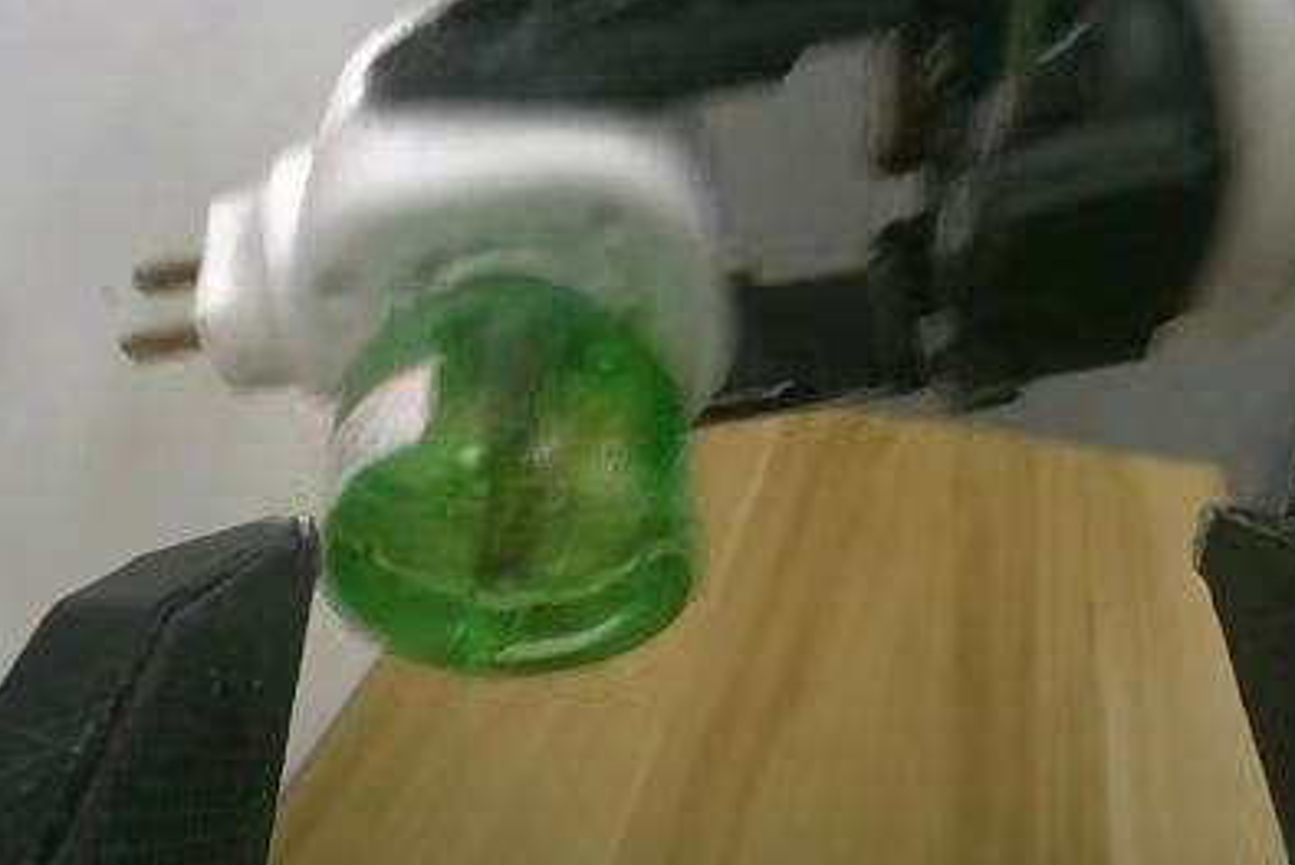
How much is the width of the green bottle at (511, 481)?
3.4 cm

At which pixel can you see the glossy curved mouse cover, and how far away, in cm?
not visible

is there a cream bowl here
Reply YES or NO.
NO

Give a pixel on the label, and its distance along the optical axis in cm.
(386, 422), 12.1 cm

